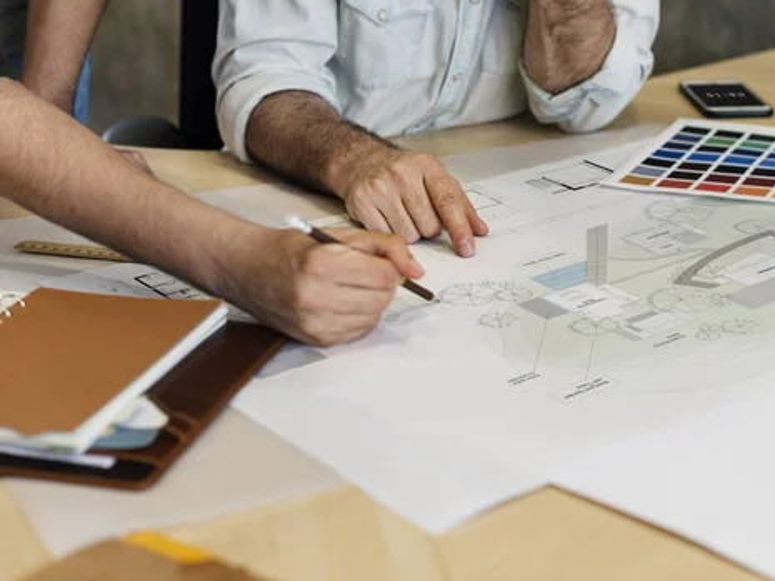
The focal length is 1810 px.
The pencil in hand at pixel (329, 238) has a depth from the camera of 1.44 metres.
The distance between the lens and the ruler at pixel (69, 250) is 1.59 metres.
The z-distance from the camera to the large white blueprint paper at pixel (589, 333) is 1.46 metres.
